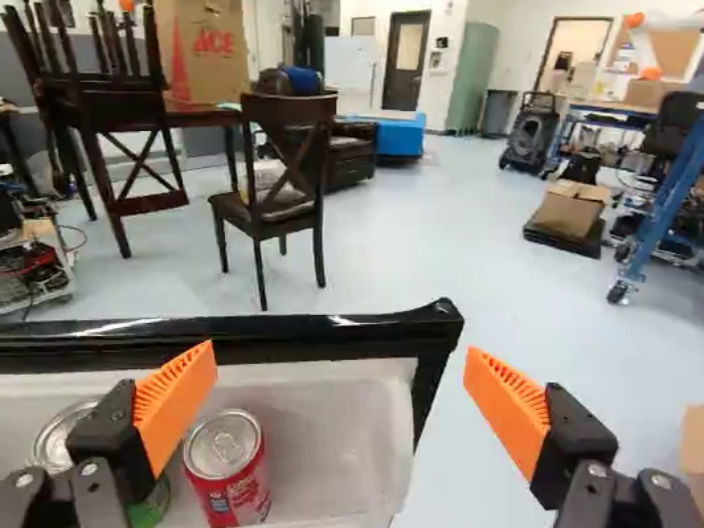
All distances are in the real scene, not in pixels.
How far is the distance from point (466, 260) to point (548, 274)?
1.624 feet

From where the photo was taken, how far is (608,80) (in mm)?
3727

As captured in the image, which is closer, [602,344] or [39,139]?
[602,344]

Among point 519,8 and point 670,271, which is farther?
point 519,8

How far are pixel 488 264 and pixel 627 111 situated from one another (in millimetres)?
2799

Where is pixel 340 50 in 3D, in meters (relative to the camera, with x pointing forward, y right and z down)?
(7.110, -0.244, -4.628)

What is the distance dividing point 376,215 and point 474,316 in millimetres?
1391

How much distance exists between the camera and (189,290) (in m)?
1.608

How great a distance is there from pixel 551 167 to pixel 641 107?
970mm

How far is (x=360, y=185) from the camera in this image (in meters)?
3.417

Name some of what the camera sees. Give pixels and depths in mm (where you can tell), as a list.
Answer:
- fridge door (303, 339): 236 mm
- green can (150, 514)
- red can (225, 469): 219 mm
- door shelf (331, 414)

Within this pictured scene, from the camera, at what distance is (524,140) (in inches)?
162.24

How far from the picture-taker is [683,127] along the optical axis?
2.747m

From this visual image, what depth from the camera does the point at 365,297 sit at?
5.470 feet

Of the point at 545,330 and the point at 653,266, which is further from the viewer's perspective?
the point at 653,266

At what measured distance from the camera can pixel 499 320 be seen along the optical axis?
1.560 metres

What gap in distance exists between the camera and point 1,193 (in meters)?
1.123

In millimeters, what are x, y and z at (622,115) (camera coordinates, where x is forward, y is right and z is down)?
(3586, 2991, -1633)
